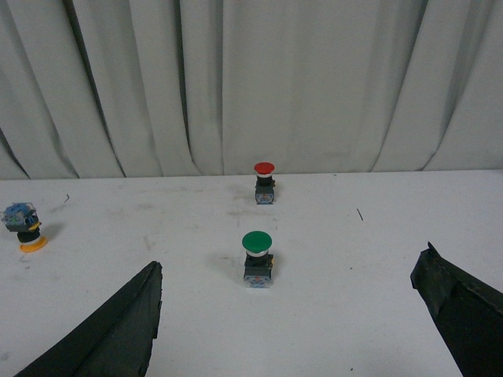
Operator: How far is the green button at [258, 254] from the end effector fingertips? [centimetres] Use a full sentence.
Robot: The gap from the gripper tips to the green button at [258, 254] is around 29.4 centimeters.
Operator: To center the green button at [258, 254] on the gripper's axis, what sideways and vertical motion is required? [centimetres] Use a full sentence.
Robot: It's 0.1 centimeters to the left and 19.3 centimeters down in the gripper's frame.
